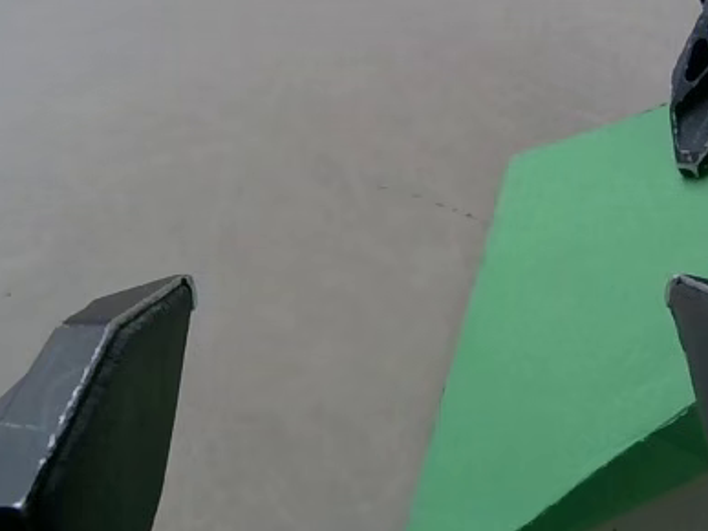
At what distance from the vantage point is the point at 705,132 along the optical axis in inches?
6.64

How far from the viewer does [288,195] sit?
18.4cm

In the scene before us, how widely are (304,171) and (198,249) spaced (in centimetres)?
3.8

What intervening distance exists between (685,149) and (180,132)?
12.6cm

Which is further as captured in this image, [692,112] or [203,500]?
[692,112]

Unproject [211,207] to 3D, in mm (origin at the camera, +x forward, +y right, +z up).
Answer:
(176, -35, 14)

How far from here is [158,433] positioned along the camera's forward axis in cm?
8.8

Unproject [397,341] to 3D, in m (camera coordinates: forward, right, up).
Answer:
(0.164, 0.010, -0.017)

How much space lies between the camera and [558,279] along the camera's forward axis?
0.566 feet

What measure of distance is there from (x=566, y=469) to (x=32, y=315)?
0.364ft

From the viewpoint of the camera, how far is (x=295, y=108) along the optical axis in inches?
7.96

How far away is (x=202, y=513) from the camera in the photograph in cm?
13.2

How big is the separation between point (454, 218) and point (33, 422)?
0.137m

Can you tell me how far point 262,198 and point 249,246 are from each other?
1.5cm

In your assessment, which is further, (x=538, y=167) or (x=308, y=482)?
(x=538, y=167)

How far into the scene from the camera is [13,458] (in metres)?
0.063

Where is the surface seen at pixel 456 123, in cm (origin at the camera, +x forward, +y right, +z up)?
(21.1, 3.0, 4.2)

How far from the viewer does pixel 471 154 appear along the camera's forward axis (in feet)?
0.669

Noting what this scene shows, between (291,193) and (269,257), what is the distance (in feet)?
0.070

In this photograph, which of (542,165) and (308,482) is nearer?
(308,482)

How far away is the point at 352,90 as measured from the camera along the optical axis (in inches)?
8.31
